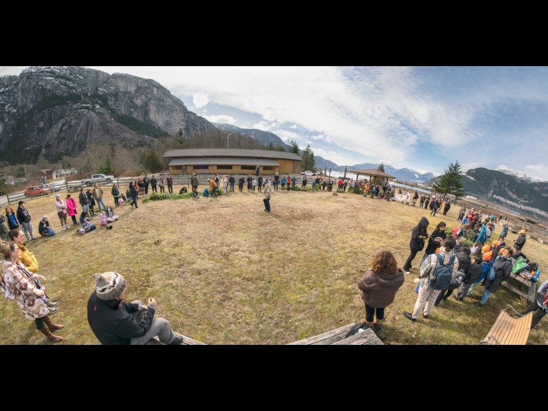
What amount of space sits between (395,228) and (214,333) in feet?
36.4

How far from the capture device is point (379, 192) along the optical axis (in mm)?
22874

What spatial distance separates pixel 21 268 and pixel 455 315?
1011 cm

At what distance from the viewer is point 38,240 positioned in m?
8.34

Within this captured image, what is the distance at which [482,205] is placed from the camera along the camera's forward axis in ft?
117

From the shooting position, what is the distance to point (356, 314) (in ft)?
17.5

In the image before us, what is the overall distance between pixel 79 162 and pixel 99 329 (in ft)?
280

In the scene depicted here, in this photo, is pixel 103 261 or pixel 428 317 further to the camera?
pixel 103 261

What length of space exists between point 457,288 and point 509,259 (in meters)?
1.54

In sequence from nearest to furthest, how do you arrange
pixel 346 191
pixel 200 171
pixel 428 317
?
pixel 428 317, pixel 346 191, pixel 200 171

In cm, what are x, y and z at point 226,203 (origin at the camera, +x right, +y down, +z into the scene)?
(-333, -15, 1446)

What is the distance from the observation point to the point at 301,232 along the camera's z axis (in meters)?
10.2

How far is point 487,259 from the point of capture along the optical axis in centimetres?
660

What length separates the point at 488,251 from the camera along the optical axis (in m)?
6.94

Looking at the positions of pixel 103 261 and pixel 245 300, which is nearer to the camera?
pixel 245 300

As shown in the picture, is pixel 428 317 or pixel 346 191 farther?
pixel 346 191

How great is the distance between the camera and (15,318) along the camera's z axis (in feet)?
15.1

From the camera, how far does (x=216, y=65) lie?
99.9 inches

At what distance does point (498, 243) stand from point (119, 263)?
1387cm

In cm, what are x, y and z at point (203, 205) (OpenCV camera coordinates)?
(-458, 3, 1347)

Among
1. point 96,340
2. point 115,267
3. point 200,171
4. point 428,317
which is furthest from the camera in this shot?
point 200,171

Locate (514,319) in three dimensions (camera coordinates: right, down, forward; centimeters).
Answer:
(509, 242, 470)

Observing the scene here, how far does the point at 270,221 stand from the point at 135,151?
70.6m
